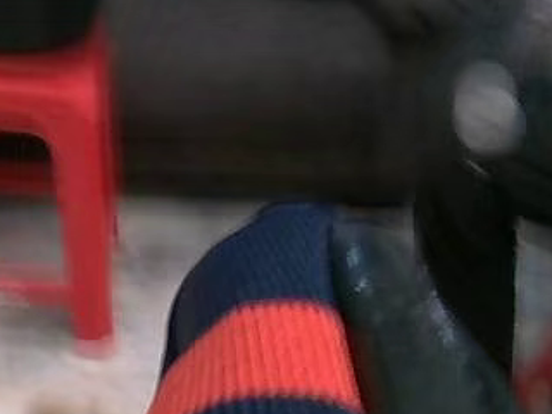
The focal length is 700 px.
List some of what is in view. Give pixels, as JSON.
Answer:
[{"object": "red stool", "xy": [0, 173]}]

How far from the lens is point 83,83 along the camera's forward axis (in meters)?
0.903

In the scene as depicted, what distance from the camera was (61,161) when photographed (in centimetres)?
92.6

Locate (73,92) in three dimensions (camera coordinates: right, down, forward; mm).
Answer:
(-260, -148, 892)

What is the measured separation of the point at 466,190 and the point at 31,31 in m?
0.583

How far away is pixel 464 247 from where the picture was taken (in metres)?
0.903

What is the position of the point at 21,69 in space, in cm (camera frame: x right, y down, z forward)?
(-33.2, -18.0, 90.0)

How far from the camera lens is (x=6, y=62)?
0.894 m

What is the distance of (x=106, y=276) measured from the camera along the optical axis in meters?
1.022

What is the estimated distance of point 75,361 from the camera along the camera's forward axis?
3.451ft

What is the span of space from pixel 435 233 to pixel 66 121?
0.499 meters

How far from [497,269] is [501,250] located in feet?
0.079

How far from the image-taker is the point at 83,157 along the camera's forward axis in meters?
0.927

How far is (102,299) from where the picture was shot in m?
1.032
